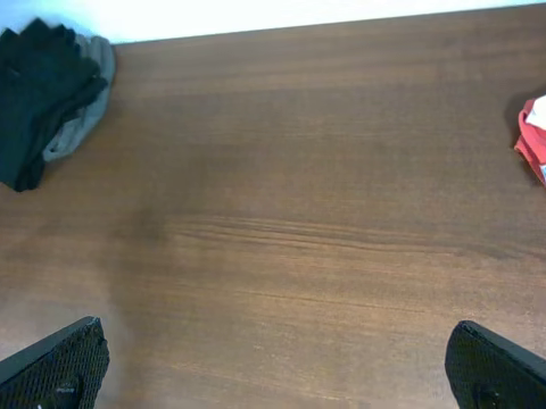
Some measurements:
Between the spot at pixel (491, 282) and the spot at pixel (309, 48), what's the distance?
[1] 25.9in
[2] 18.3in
2
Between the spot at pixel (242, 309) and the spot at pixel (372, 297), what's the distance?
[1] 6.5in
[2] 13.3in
1
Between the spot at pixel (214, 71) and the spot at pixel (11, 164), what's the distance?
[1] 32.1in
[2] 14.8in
2
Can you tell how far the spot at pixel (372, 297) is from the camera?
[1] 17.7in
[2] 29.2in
1
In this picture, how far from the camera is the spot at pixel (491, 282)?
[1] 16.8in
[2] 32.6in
1
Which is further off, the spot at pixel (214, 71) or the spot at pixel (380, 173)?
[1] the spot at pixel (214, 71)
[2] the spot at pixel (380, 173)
1
